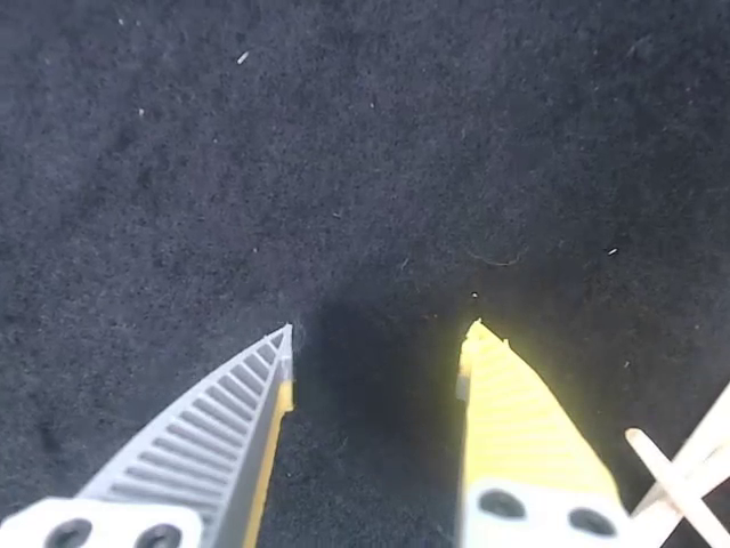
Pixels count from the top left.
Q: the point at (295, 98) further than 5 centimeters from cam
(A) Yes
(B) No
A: A
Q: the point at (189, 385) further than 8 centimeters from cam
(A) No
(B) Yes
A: B
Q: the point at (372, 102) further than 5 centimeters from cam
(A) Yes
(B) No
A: A
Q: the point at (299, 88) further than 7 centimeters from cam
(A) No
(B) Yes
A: B
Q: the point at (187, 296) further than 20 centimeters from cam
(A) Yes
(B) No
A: B
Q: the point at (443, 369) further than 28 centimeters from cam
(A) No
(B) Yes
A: A
